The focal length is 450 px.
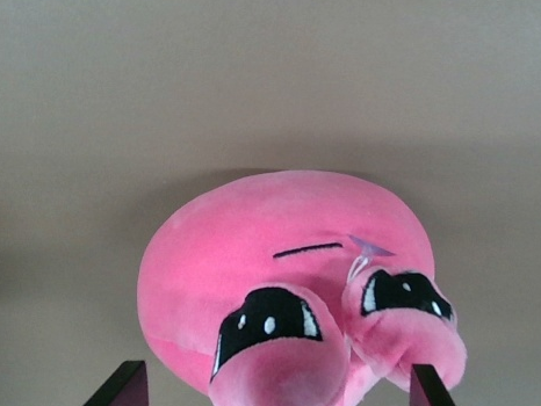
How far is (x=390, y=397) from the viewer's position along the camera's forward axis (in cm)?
40.1

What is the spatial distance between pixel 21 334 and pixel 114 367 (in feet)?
0.233

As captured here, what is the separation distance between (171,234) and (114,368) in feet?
0.566

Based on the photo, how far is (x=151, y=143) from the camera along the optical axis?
31.6 centimetres

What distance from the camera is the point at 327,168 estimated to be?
0.333 meters

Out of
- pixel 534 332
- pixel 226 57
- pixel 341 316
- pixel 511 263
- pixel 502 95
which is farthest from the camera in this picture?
pixel 534 332

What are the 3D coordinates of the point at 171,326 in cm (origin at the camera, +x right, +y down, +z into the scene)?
(-4.8, 6.1, 22.5)

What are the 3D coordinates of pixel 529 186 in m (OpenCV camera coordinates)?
(0.214, -0.014, 0.351)

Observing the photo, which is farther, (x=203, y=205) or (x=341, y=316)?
(x=203, y=205)

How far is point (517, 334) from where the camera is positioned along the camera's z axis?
394 millimetres

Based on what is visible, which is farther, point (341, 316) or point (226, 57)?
point (226, 57)

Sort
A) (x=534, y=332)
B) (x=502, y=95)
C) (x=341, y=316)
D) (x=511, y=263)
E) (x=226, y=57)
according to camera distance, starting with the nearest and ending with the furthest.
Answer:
1. (x=341, y=316)
2. (x=226, y=57)
3. (x=502, y=95)
4. (x=511, y=263)
5. (x=534, y=332)

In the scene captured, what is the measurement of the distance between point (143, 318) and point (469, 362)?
0.306 metres

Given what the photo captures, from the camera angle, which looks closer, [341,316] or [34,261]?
[341,316]

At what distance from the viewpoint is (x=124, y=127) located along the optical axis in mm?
312

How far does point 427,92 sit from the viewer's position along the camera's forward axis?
32.2 cm

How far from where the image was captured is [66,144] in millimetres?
312

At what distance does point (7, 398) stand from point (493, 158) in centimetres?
42.5

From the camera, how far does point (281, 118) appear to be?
319 mm

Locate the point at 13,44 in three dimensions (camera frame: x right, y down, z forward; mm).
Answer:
(-157, -97, 292)

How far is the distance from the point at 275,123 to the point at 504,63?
17.7cm

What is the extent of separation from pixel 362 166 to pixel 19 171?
0.237 meters

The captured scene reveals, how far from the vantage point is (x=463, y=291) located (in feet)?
1.231
